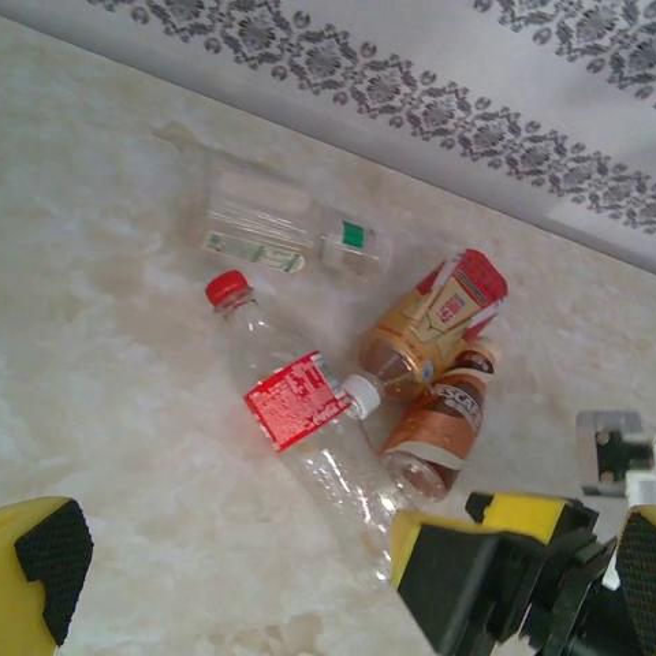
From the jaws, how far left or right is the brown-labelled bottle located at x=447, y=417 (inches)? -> 2.8 inches right or so.
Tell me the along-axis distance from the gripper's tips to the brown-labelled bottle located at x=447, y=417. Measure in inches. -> Something like 10.2 inches.
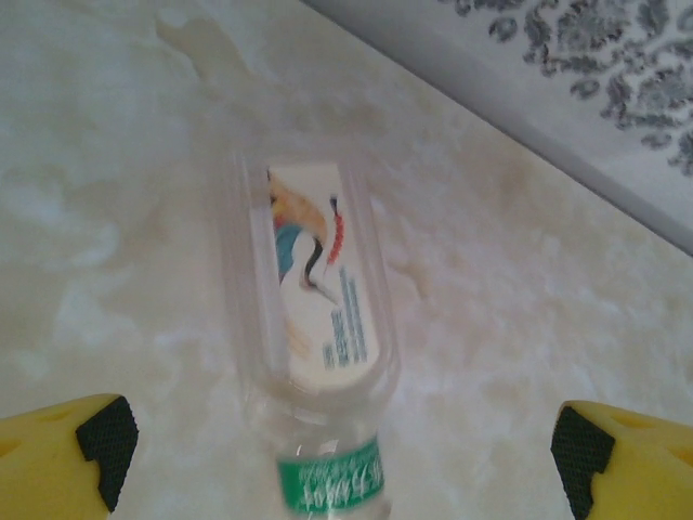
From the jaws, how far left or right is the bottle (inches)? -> 0.4 inches left or so.
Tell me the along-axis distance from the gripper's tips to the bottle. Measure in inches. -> Something like 2.7 inches.
